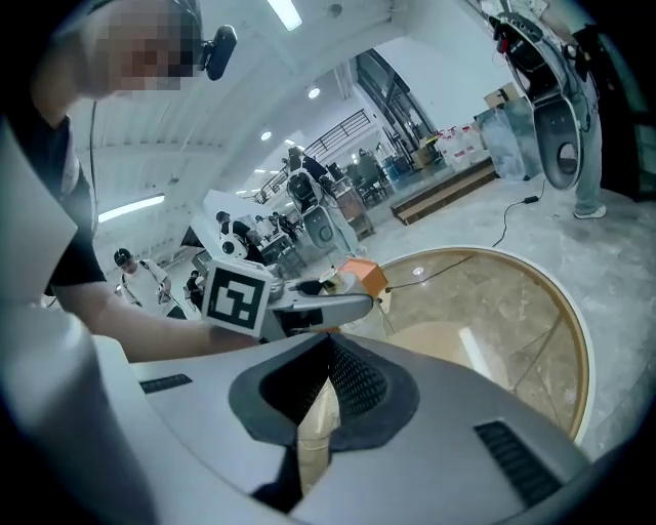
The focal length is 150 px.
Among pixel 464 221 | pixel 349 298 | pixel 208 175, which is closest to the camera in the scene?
pixel 349 298

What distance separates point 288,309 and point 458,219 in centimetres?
169.7

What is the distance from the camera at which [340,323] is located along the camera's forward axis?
162 millimetres

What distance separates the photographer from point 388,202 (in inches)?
92.04

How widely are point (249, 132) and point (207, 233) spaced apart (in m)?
2.664

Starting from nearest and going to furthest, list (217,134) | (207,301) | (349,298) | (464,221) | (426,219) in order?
(207,301) → (349,298) → (464,221) → (426,219) → (217,134)

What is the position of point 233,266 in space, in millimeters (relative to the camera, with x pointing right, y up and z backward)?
(-89, -8, -131)

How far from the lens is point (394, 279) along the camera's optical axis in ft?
1.522

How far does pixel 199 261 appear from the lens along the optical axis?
408.5 centimetres

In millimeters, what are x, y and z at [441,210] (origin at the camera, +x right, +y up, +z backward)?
(1338, 556, -1553)

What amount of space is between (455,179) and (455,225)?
1091 millimetres

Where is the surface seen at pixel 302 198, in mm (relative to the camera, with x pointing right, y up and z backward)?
(-259, 603, -1503)

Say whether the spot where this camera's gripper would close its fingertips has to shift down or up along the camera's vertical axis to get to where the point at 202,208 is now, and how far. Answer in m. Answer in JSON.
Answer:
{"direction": "up", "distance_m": 1.261}

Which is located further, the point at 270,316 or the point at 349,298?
the point at 349,298

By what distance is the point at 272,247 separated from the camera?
2709mm

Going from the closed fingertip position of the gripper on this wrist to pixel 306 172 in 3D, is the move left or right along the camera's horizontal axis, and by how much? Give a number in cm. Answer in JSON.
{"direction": "left", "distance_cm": 19.4}

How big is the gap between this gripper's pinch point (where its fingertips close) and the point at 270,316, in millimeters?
64

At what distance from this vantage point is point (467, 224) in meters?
1.053

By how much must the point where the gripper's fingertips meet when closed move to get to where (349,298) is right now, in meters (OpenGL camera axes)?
(0.030, 0.007, -0.061)

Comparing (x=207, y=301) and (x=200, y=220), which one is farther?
(x=200, y=220)

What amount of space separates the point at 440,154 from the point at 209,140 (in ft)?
15.026

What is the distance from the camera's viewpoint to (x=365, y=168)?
250.6 centimetres

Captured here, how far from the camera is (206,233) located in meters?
3.414

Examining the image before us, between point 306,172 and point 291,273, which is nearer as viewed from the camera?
point 306,172

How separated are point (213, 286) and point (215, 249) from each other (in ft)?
15.012

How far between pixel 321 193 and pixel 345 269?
1177mm

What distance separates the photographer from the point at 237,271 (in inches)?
5.16
